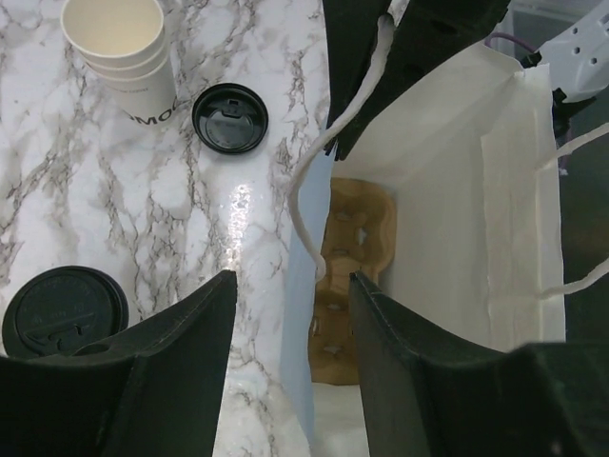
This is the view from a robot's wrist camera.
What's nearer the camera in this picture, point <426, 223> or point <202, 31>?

Point <426, 223>

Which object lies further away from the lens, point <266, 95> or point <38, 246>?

Point <266, 95>

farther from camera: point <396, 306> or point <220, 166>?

Point <220, 166>

